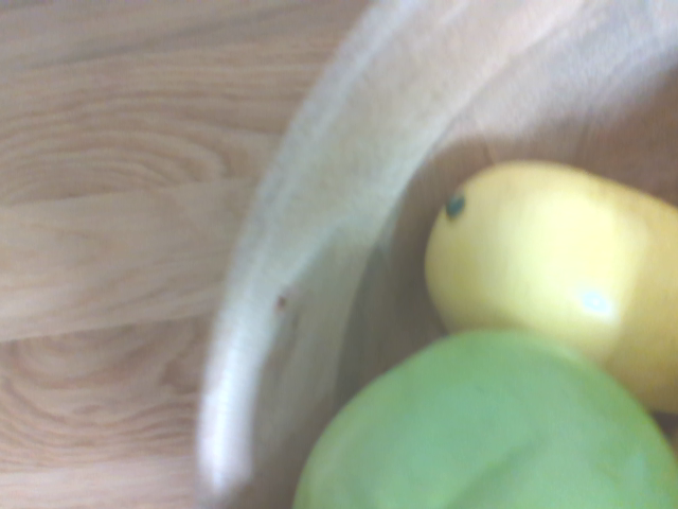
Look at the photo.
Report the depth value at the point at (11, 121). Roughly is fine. 24 centimeters
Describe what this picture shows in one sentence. A slightly blurry close-up shows a yellow fruit and a green fruit inside a pale round container on a wood-grain surface.
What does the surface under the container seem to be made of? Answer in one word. Wood
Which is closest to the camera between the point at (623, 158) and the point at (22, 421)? The point at (623, 158)
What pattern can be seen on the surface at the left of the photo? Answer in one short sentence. It has a wood-grain pattern with curved, swirling lines.
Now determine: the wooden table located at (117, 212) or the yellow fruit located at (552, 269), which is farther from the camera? The wooden table
